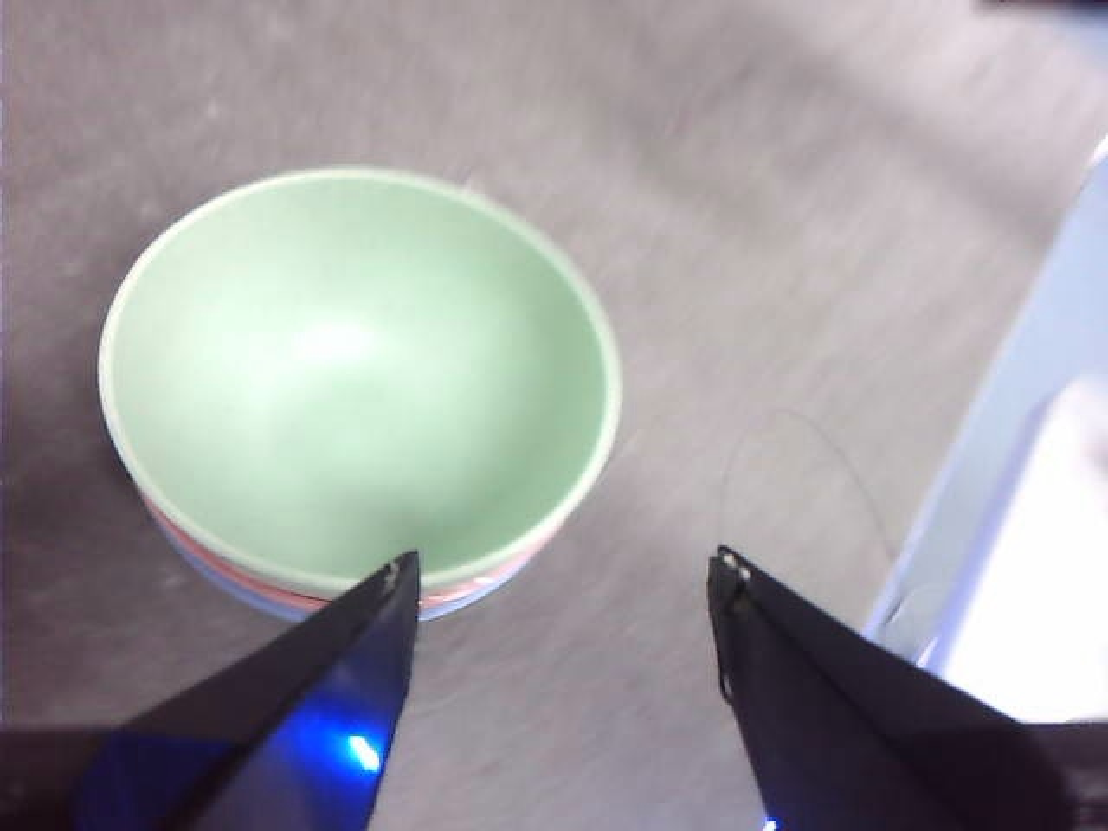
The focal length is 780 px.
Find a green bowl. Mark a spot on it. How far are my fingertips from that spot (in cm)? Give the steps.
Where the fingertips would meet: at (567, 575), depth ≈ 13.3 cm
Green bowl: at (359, 371), depth ≈ 32.9 cm
Forward = object depth - fingertip depth = 32.9 - 13.3 = 19.6 cm
Right of the fingertips ≈ -8.7 cm
Down from the fingertips ≈ -4.6 cm
Distance = sqrt(forward^2 + right^2 + down^2) = sqrt(19.6^2 + (-8.7)^2 + (-4.6)^2) = 21.9 cm
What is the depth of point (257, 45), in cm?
42.7
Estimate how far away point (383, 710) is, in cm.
11.1
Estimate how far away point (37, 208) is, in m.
0.351
